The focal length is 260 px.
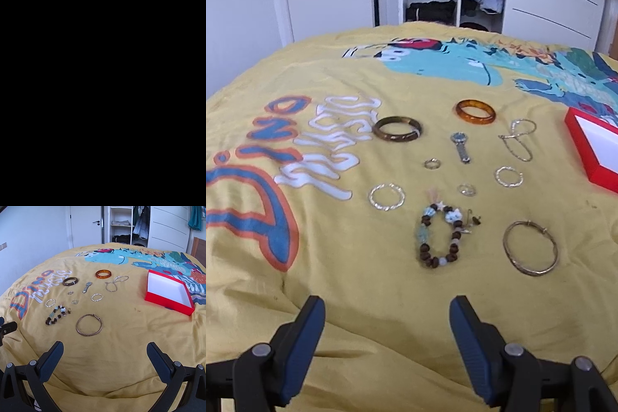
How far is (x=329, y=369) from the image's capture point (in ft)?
0.490

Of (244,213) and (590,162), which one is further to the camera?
(590,162)

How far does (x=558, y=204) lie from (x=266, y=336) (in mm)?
366

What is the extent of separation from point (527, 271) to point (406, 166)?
19.4cm

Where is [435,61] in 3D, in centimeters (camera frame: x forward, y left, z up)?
(64.6, -7.4, 41.7)

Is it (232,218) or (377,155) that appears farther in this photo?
(377,155)

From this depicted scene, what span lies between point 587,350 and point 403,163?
314 mm

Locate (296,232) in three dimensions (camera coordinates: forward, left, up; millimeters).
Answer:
(244, 120, -26)

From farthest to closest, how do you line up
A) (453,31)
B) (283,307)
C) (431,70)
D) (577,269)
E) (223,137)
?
(453,31) > (431,70) > (223,137) > (577,269) > (283,307)

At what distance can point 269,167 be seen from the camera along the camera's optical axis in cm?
30.5

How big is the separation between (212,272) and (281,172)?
158mm

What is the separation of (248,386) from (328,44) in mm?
1078

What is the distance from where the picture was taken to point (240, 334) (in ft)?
0.496

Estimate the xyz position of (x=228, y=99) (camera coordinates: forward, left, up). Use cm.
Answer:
(52.5, 49.1, 31.4)

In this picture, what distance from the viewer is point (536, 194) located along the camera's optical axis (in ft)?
1.037

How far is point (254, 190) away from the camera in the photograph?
281 mm

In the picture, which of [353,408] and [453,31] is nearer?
[353,408]

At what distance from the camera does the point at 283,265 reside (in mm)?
221

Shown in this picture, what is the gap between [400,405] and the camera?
0.144 metres

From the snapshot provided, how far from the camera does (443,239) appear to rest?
0.254 meters

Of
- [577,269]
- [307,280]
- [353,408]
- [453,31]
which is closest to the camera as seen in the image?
[353,408]

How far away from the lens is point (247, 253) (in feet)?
0.721

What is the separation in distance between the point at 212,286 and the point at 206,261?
30 mm
